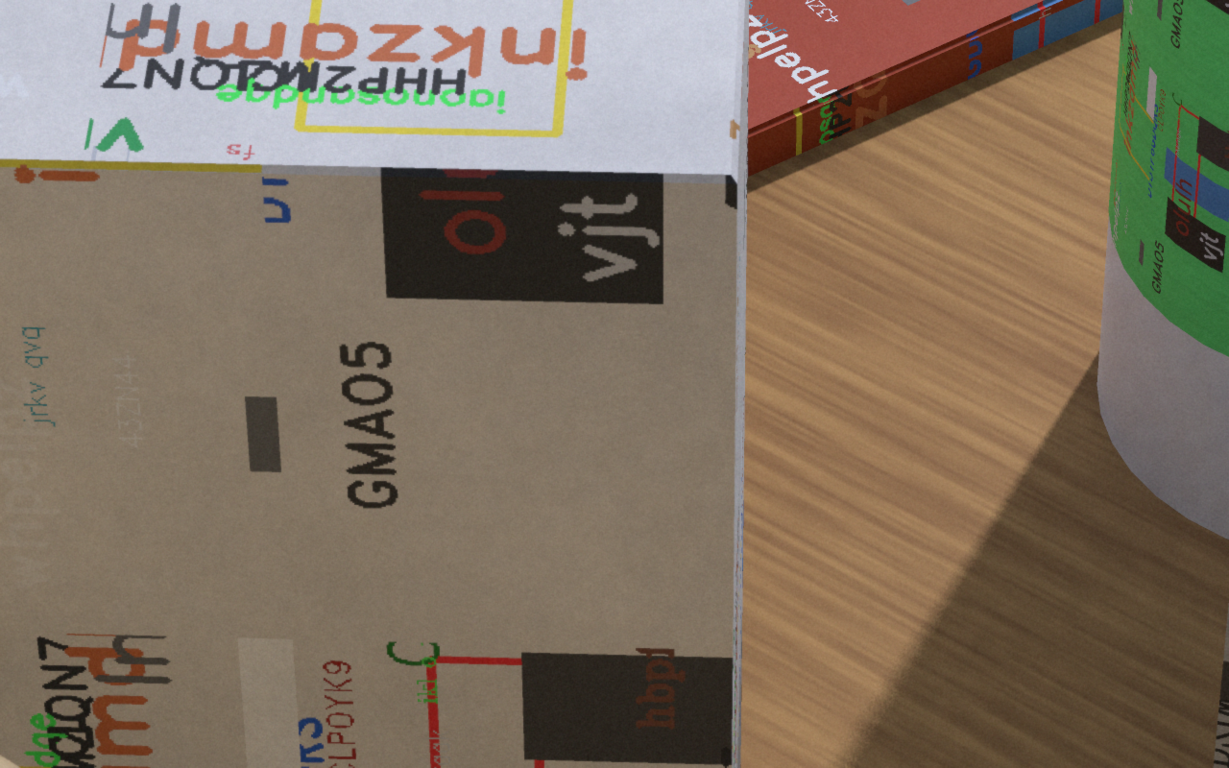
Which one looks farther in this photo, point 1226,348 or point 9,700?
point 1226,348

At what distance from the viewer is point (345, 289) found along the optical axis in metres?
0.665

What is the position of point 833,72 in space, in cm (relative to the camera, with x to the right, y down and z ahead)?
(4.1, -5.8, 100.5)

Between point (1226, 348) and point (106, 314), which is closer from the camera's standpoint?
point (106, 314)

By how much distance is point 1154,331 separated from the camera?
91.3 cm

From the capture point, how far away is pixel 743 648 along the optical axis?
906 millimetres

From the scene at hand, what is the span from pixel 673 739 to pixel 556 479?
4.9 cm

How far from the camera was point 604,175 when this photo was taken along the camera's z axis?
2.138 ft

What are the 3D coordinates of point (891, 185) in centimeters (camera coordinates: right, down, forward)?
(5.1, -3.7, 99.6)

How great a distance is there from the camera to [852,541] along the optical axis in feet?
3.035

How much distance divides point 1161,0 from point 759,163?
0.468ft

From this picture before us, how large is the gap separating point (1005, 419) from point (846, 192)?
0.222ft

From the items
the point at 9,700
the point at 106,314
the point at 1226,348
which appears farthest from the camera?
the point at 1226,348

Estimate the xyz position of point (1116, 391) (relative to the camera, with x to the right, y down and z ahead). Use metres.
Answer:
(0.087, 0.001, 0.935)

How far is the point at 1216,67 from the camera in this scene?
2.838 feet

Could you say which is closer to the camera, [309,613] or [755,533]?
[309,613]

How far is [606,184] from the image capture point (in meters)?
0.652

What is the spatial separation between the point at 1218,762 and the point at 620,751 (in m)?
0.084

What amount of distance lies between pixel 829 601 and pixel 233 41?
0.269 meters

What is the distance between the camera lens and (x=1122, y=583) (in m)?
0.917

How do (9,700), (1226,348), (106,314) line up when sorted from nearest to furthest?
1. (106,314)
2. (9,700)
3. (1226,348)

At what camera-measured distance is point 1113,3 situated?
3.385 feet

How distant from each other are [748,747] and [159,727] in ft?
0.625
